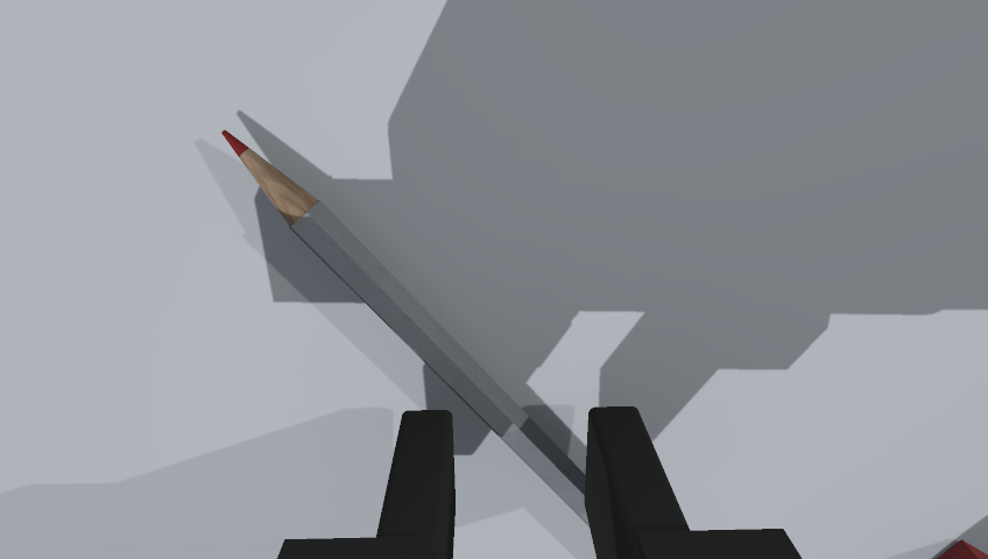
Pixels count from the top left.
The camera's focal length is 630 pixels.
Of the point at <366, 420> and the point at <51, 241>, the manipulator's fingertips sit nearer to the point at <366, 420>.
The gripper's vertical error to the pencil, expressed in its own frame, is 2.7 centimeters up.
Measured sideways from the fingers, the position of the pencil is 1.8 centimeters to the left.
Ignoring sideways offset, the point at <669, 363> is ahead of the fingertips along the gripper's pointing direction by 0.5 centimeters.
